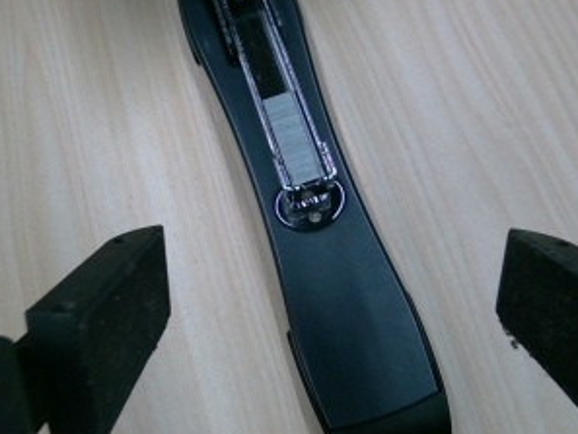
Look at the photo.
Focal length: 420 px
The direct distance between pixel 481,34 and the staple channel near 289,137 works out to 119 mm.
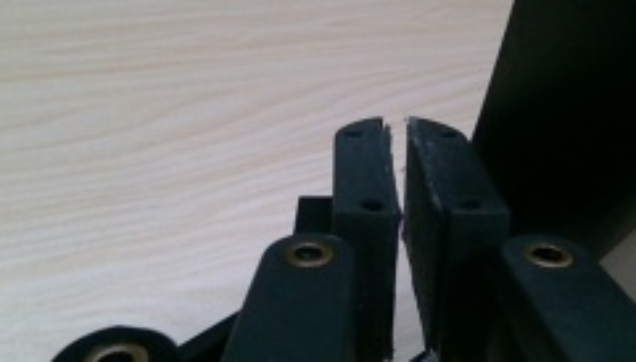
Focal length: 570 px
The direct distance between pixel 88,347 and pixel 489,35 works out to 423 mm.
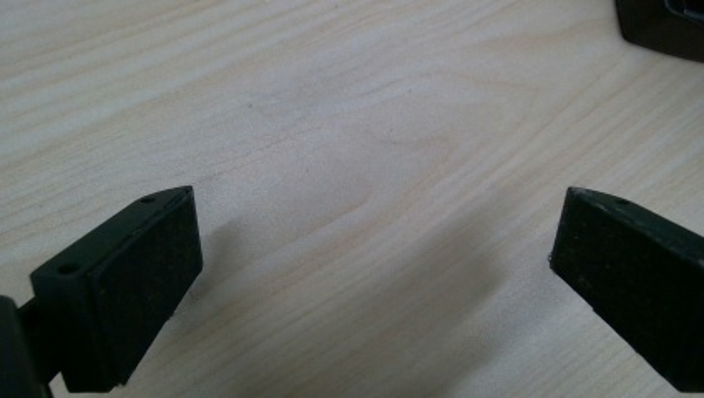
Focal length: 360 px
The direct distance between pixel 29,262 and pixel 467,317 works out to 123 mm.
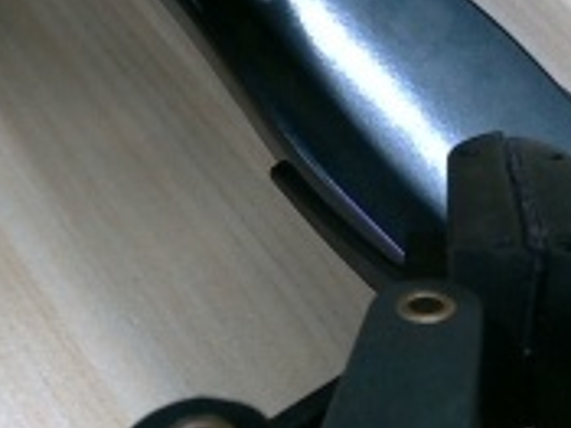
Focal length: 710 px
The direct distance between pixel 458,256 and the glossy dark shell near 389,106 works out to 63 mm.
